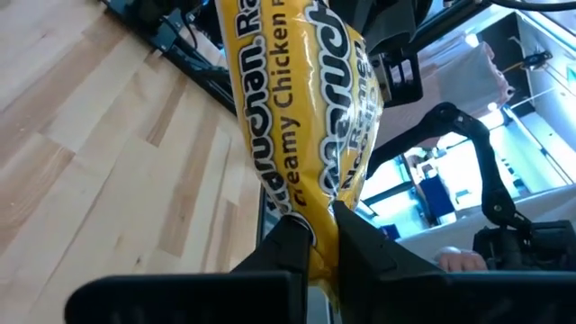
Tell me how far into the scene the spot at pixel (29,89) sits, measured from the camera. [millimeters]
353 millimeters
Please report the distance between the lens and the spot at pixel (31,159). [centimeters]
32.1 centimeters
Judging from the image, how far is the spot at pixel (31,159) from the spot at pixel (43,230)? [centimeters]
8.3 centimeters
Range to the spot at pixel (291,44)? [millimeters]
91 millimeters
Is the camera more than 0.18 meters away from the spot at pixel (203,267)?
Yes
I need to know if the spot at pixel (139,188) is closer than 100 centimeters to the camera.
Yes
